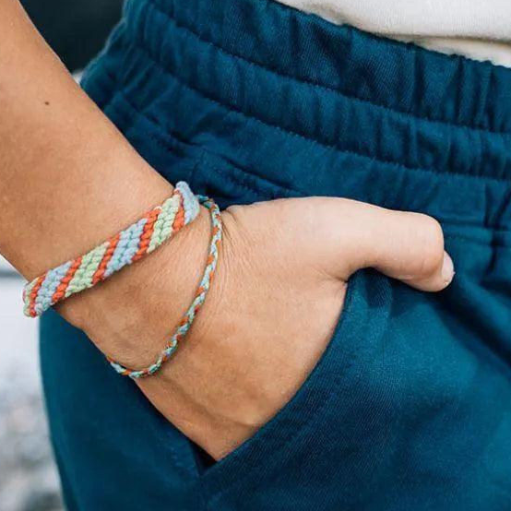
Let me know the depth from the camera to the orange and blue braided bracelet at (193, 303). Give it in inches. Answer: 18.3 in, roughly.
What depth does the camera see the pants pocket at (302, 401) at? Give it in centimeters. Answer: Around 46.9 cm.
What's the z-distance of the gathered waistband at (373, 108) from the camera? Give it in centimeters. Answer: 49.7 cm.
